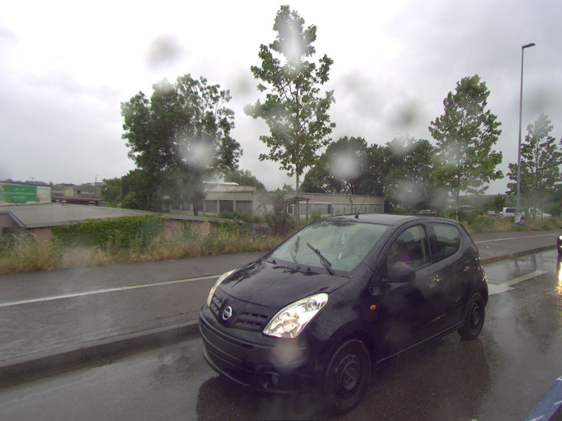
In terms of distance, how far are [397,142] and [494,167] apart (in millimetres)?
50205

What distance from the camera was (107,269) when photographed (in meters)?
6.76

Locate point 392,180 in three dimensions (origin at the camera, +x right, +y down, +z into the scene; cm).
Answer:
(2000, -528, 6207)

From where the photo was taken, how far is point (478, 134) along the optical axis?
1995 centimetres

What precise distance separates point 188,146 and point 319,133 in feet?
84.5

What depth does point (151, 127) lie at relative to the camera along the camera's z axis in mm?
29901

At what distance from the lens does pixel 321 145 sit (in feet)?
41.6

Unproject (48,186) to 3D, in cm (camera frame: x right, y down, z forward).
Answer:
(-3158, -319, 4820)

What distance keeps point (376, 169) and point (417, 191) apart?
1077cm

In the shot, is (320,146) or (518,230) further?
(518,230)

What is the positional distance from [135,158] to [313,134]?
1054 inches

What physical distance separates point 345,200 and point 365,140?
23.9 metres

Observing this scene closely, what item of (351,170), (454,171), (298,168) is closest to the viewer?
(298,168)

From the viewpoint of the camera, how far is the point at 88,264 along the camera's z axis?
7218mm

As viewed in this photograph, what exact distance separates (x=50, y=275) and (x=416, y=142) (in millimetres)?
65325

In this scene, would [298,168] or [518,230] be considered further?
[518,230]

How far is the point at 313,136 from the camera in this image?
12347 mm

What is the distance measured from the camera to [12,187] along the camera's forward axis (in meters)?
45.7

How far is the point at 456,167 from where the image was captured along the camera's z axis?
19145mm

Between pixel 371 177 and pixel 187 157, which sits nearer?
pixel 187 157

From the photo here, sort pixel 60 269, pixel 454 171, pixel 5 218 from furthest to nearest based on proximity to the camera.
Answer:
pixel 5 218 → pixel 454 171 → pixel 60 269

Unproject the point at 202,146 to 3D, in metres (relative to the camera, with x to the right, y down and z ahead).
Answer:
(-7.95, -6.21, 35.39)

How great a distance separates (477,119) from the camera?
1944 cm
